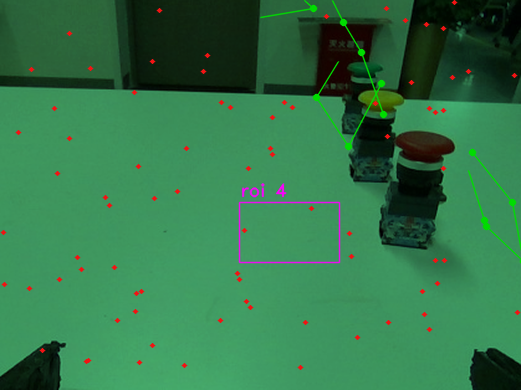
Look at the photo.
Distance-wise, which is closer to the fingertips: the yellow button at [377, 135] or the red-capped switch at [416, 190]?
the red-capped switch
